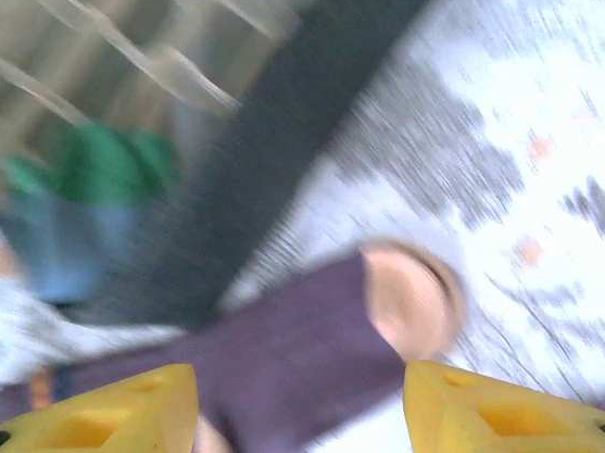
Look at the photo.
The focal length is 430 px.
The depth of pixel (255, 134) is 195 mm.
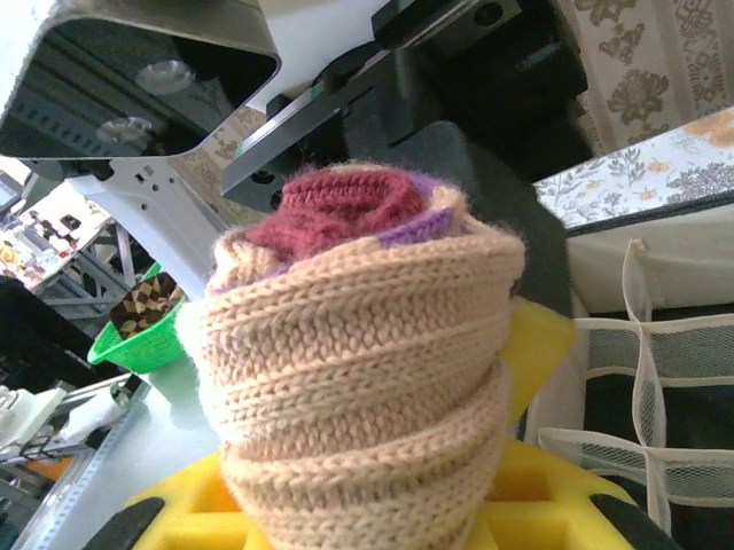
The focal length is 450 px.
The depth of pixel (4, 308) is 1844 mm.
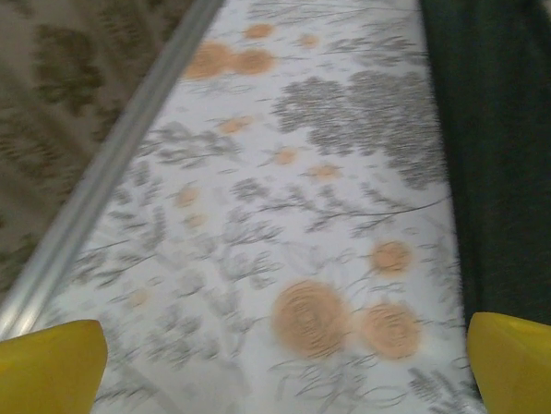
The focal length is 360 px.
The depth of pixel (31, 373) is 69 mm.
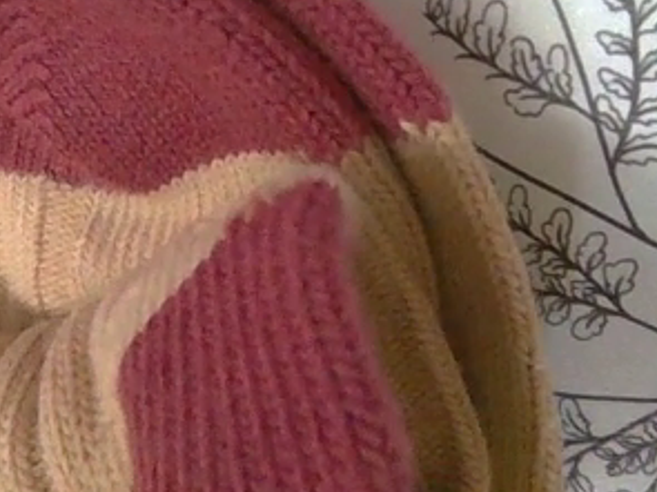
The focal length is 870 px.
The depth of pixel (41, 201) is 104 mm.
